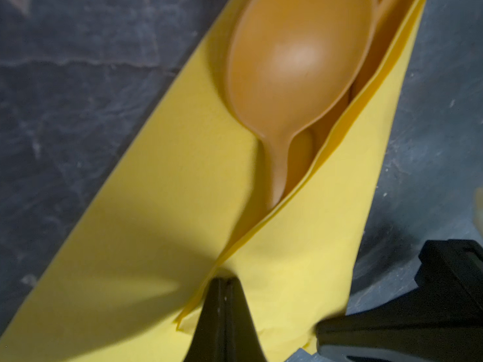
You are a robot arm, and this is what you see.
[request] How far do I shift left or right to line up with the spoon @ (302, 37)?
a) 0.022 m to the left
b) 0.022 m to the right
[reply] b) 0.022 m to the right
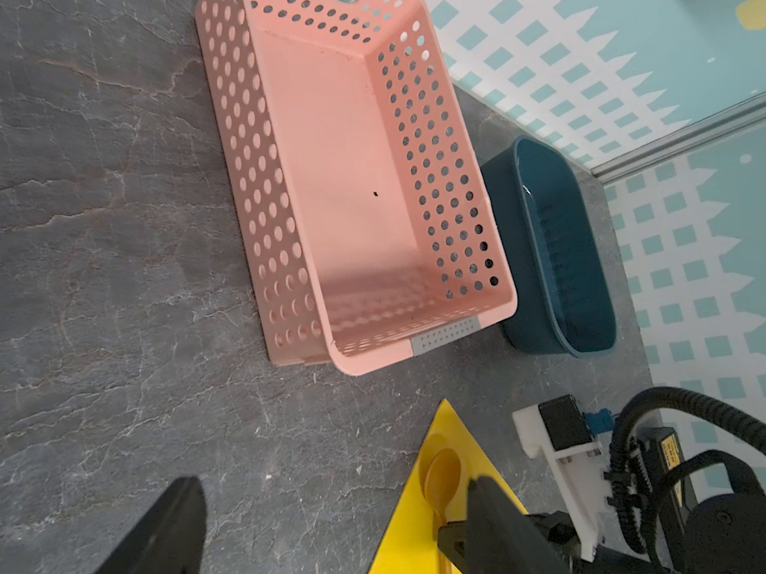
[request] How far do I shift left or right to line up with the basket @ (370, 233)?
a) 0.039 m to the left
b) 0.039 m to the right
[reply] b) 0.039 m to the right
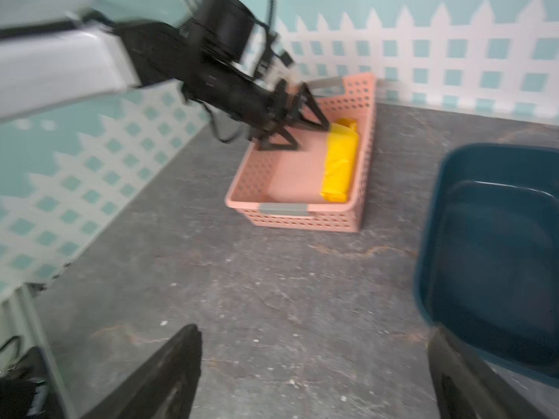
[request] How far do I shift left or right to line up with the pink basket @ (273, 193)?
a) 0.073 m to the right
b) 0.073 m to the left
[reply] b) 0.073 m to the left
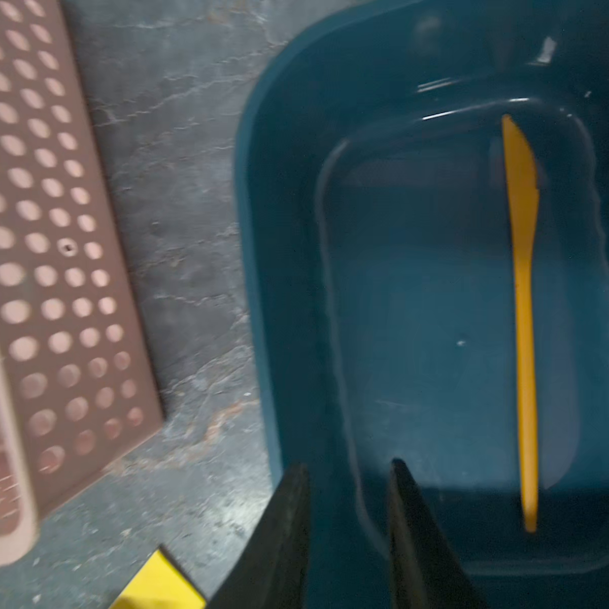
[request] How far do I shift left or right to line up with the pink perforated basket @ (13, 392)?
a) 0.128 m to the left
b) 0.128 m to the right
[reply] a) 0.128 m to the left
